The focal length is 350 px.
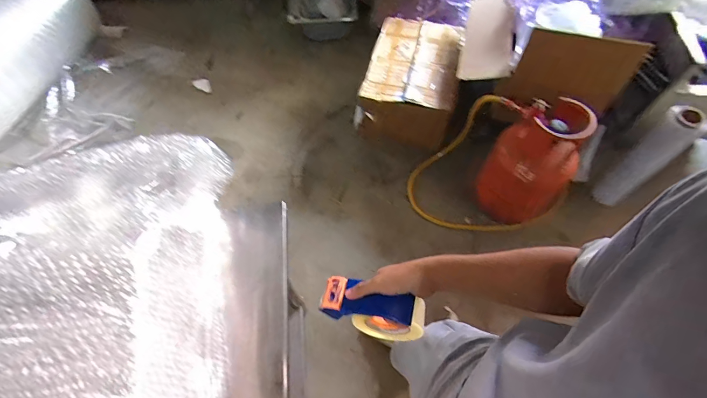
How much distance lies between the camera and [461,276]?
1.701 feet

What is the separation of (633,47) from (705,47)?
28.8 centimetres

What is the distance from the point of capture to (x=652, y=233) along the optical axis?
0.235 metres

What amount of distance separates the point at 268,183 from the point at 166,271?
1.283m

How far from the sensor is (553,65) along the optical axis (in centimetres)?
131.2

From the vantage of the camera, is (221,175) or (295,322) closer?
(221,175)

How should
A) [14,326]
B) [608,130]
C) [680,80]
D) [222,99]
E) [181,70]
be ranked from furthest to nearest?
[181,70], [222,99], [608,130], [680,80], [14,326]

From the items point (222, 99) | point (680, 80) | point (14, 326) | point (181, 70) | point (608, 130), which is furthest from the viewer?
point (181, 70)

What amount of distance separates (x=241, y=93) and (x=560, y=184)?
1690 millimetres

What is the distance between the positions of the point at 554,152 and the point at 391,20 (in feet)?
3.360

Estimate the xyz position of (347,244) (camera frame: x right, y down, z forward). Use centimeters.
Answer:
(-2.8, 20.4, 158.7)

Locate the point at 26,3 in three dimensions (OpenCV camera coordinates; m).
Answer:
(-1.593, -0.951, 1.720)

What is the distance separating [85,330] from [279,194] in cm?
134.7

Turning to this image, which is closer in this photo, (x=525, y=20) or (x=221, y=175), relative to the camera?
(x=221, y=175)

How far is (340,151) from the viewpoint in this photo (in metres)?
1.874

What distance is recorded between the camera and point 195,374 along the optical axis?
47.3cm

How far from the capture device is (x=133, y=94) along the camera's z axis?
2.076 metres

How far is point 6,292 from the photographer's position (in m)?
0.360

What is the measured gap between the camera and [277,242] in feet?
2.773

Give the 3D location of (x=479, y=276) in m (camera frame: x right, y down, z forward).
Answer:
(0.181, 0.111, 0.505)

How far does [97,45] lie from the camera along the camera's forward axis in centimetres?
216.3

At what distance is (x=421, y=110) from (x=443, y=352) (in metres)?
1.160

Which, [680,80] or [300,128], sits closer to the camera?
[680,80]
